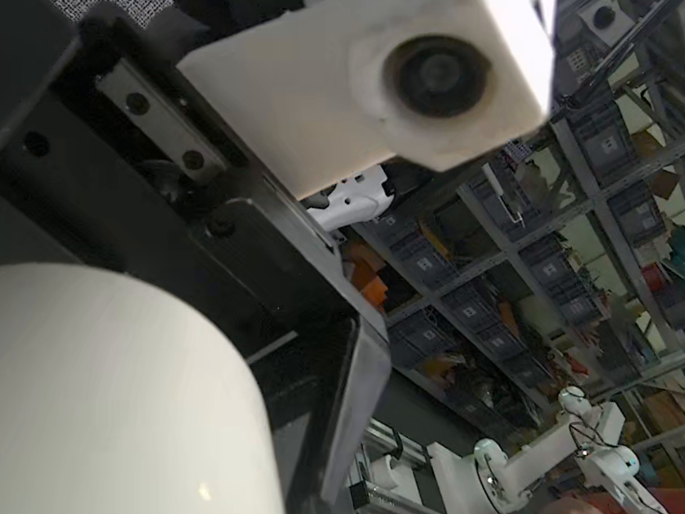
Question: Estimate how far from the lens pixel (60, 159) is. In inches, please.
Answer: Maybe 5.1 in.

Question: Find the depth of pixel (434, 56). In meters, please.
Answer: Depth: 0.106 m.

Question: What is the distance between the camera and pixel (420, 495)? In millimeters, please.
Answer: Somewhere near 944 mm.

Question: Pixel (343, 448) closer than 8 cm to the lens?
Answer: Nope

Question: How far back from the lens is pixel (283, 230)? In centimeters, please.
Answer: Around 14.3 cm.

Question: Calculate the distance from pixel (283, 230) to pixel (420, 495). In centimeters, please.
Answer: Approximately 89.1 cm.

